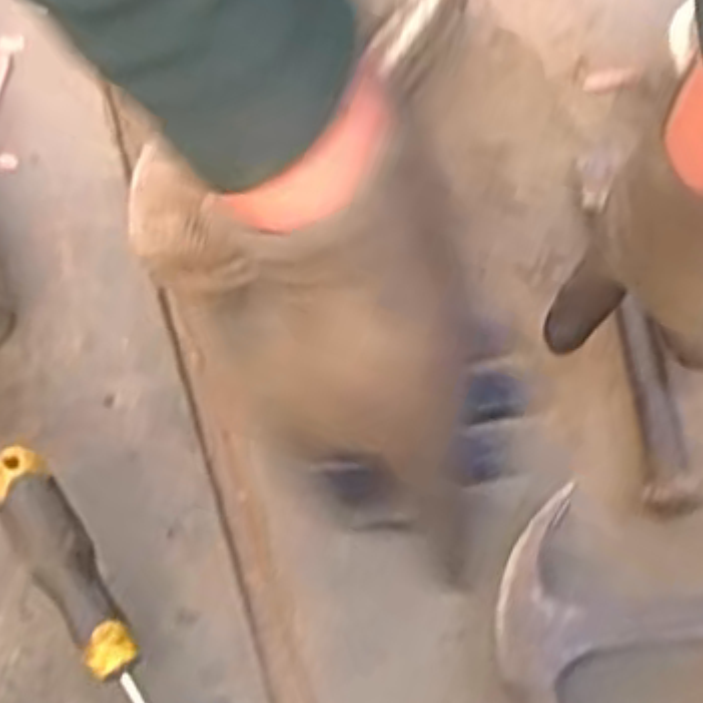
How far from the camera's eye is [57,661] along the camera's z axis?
566mm

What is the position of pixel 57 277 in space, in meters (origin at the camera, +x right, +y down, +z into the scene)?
(-0.167, -0.043, 0.667)

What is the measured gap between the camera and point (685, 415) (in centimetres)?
58.5

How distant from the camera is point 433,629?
55.3cm

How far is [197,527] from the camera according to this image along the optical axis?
23.34 inches

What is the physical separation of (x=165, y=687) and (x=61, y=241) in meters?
0.266

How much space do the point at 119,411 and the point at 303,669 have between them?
0.170m

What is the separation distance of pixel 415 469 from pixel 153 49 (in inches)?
6.70

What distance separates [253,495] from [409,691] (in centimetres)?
12.5

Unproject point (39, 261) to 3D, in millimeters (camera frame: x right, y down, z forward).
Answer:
(-178, -53, 671)

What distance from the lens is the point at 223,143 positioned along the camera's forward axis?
32.1 centimetres

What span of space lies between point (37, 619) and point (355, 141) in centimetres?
34.4

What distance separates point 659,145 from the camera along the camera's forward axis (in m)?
0.467

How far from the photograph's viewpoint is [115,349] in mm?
642

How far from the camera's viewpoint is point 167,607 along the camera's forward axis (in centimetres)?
57.5

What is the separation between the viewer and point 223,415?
2.023 ft

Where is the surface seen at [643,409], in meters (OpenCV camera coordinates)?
(0.150, 0.029, 0.586)
